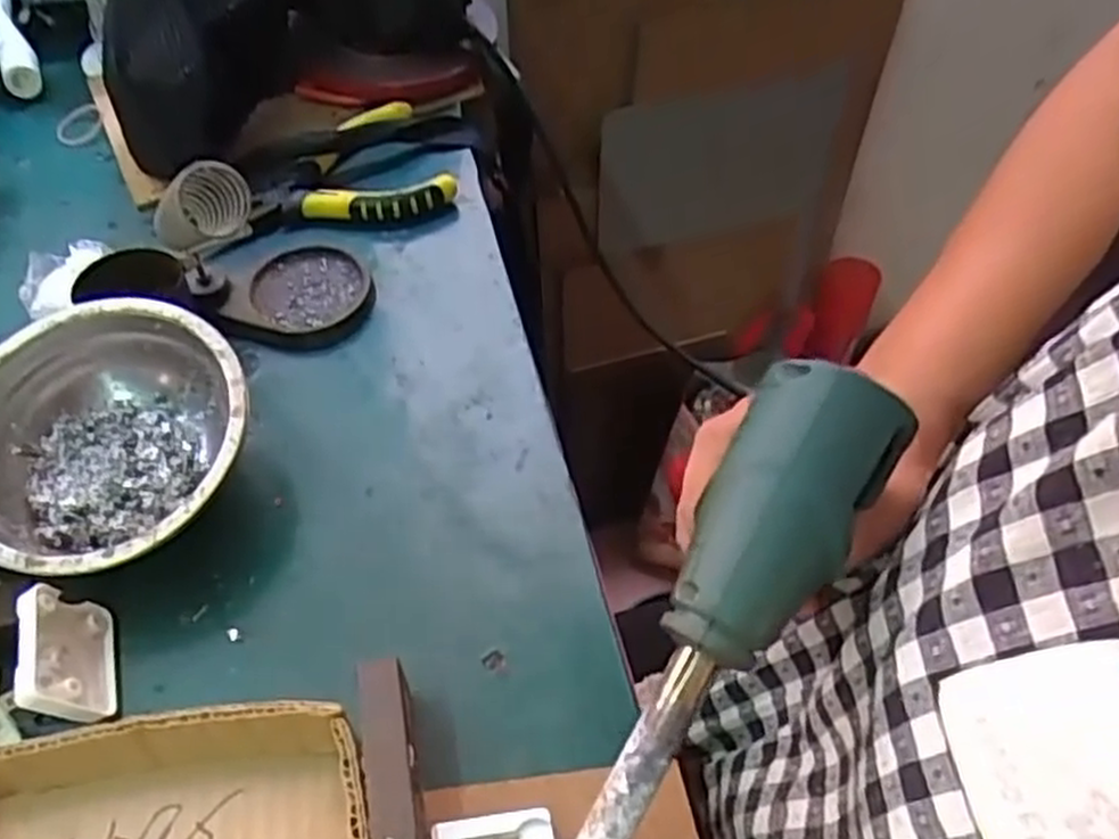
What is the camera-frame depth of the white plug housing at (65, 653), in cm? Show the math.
Edges: (56, 588), (57, 718)
Physical size across the line of sight ≈ 5.0 cm
Size in pixels = √((57 - 56)² + (718 - 588)²) = 130 px
Focal length ≈ 870 px
Distance from the camera = focal length · physical size / size in pixels = 870 · 5.0 / 130 = 33.5 cm
